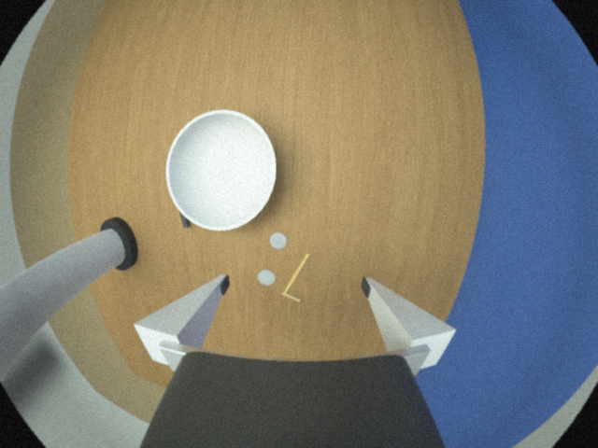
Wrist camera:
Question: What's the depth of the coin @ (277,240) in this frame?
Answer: Roughly 253 mm

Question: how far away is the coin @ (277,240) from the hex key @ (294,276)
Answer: Roughly 52 mm

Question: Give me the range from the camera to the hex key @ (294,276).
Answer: Roughly 262 mm

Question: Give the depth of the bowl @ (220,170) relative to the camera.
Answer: Roughly 231 mm

